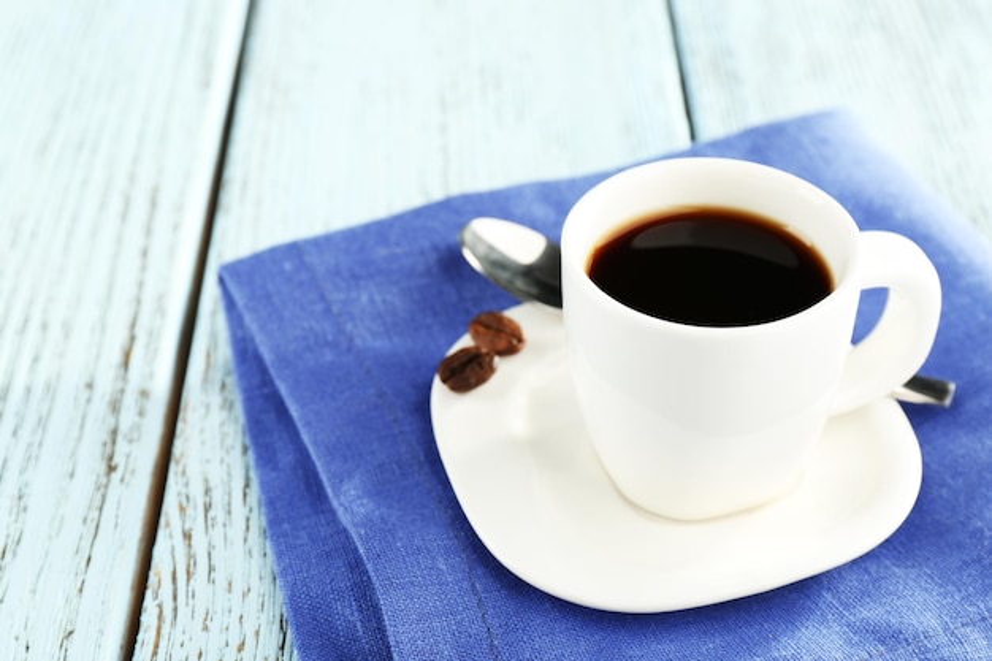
Looking at this photo, what's the depth of the metal spoon (centimetres)? Return JSON. Answer: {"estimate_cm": 47.9}
Tell me the distance from the viewpoint to point (x=663, y=300). [centimetres] Return JSON. Answer: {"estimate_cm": 40.7}
Depth reading at the white coffee cup (centimetres)? Return JSON. Answer: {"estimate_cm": 38.4}
how about the roasted coffee bean near (x=496, y=333), is it farther than 83cm from the camera
Return JSON. Answer: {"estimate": false}
Please tell me the depth of the white saucer as seen from the camera. [centimetres] Return JSON. Answer: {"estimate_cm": 41.2}
How far back from the lens is the cup handle (centimetres)? Return JSON. Answer: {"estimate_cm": 41.9}
I want to know how far point (x=950, y=137) is from the camera. [centimetres] Return JSON. Answer: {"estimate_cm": 58.4}
Point (x=991, y=528) — depth (centimetres)? Return JSON. Answer: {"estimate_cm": 41.4}
